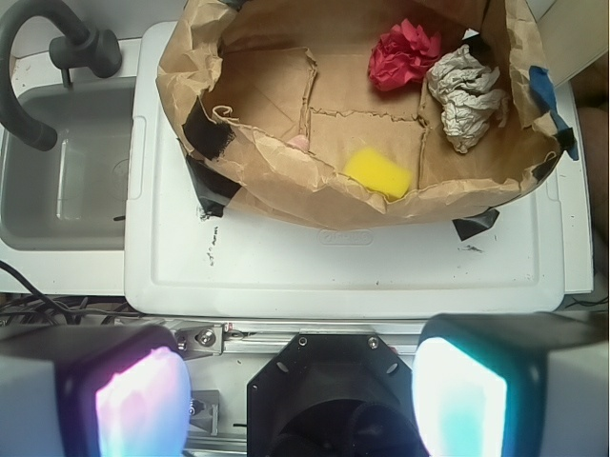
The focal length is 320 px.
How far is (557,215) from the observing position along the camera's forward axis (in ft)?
0.908

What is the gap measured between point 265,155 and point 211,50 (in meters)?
0.100

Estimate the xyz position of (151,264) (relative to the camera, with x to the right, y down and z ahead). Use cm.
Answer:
(-12.8, 2.8, 28.7)

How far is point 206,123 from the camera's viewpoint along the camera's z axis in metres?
0.166

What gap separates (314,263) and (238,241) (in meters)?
0.071

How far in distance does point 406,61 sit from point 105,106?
0.324 meters

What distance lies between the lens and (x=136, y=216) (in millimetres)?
292

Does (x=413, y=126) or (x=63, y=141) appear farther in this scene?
(x=63, y=141)

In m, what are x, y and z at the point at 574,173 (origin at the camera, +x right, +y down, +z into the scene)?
(0.276, -0.058, 0.280)

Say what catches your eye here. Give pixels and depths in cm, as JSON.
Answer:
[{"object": "grey sink", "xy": [62, 167], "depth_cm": 37.5}, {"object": "white plastic lid", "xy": [362, 268], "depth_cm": 27.9}, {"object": "white paper", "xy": [466, 95], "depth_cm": 24.9}]

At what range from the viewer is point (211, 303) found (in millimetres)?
281

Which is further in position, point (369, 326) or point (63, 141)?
point (63, 141)

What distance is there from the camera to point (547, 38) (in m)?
0.276

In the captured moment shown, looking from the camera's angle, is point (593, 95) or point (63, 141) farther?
point (63, 141)

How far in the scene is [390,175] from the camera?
10.02 inches

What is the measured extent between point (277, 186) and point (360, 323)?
164 mm

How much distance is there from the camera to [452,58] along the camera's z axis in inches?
9.79

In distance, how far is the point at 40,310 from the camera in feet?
1.027
